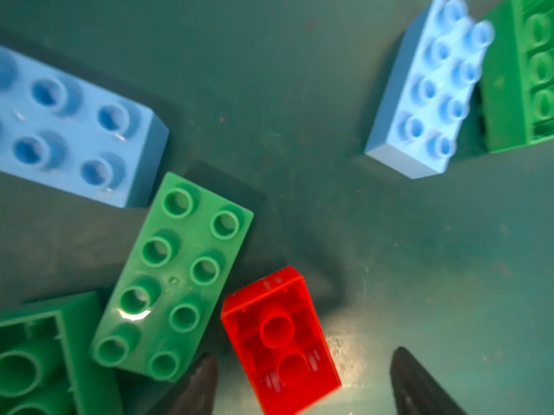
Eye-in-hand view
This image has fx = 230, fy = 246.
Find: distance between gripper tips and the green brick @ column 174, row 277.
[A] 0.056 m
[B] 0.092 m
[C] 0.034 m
[A] 0.056 m

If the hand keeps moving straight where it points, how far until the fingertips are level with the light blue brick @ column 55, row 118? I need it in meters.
0.015 m

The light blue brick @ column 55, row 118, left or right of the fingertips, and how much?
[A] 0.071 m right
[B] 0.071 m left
[B] 0.071 m left

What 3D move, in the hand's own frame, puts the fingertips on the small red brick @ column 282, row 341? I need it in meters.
0.006 m left, 0.012 m up, 0.001 m back

